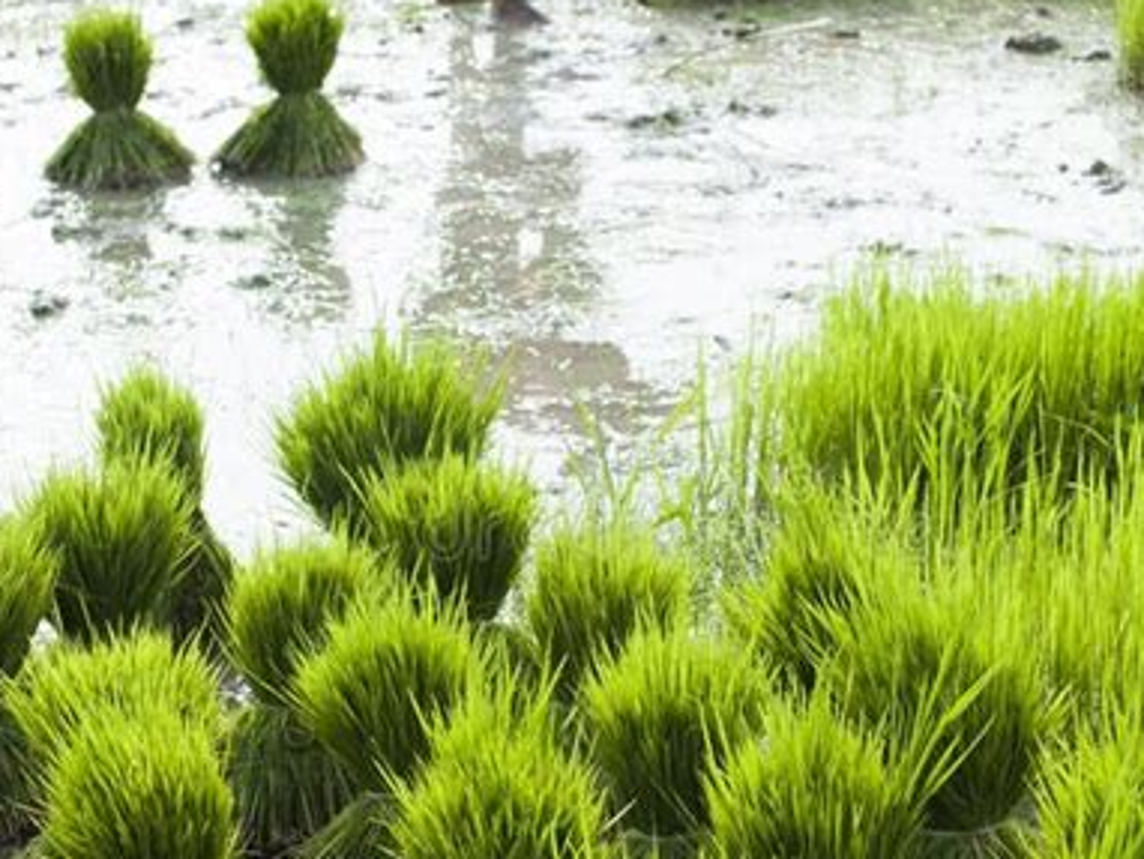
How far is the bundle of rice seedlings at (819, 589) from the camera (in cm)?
336.9
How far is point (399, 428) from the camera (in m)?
4.035
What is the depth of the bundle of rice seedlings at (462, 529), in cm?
362.1
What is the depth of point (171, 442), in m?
4.066
